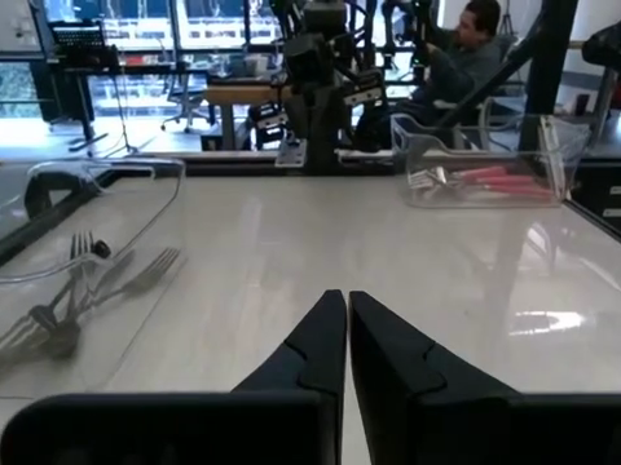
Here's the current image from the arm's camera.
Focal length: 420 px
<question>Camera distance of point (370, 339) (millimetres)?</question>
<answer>80 mm</answer>
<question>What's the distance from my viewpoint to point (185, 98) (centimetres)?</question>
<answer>373.0 cm</answer>
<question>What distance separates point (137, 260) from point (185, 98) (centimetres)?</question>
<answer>360.9 cm</answer>
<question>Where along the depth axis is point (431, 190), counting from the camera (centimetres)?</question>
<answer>71.6 cm</answer>
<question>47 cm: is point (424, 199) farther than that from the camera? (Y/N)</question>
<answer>Y</answer>
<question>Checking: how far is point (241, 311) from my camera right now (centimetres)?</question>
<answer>39.7 cm</answer>
